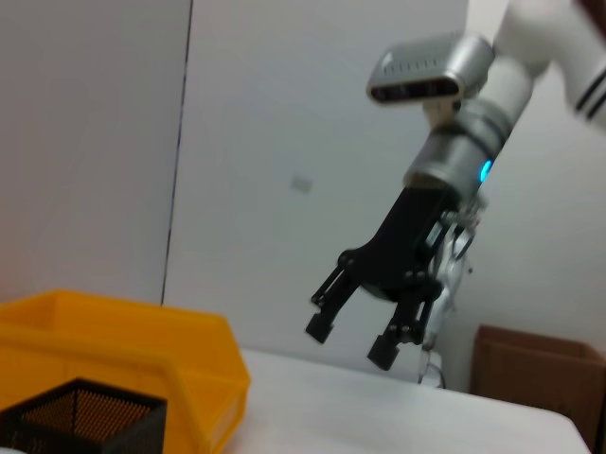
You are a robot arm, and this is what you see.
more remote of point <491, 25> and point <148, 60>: Point <491, 25>
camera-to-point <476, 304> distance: 2.861 m
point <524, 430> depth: 0.690 m
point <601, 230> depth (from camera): 2.731 m
